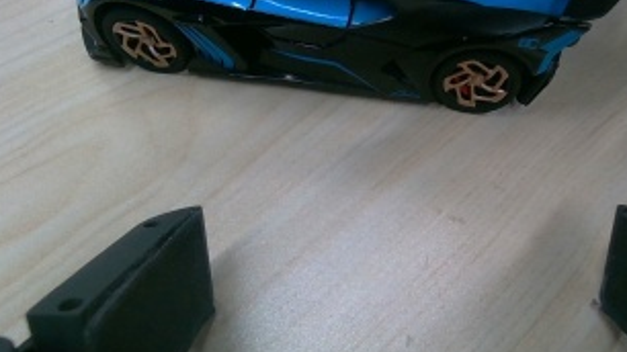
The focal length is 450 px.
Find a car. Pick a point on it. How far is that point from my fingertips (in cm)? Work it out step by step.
Where the fingertips would meet: pixel (403, 224), depth ≈ 11.2 cm
Car: pixel (277, 17), depth ≈ 10.8 cm
Ahead = object depth - fingertip depth = 10.8 - 11.2 = -0.4 cm
Right of the fingertips ≈ -3.1 cm
Down from the fingertips ≈ -5.1 cm
Total distance = sqrt(ahead^2 + right^2 + down^2) = sqrt((-0.4)^2 + (-3.1)^2 + (-5.1)^2) = 6.0 cm
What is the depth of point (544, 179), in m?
0.112
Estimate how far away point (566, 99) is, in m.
0.125
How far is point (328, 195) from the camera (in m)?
0.110
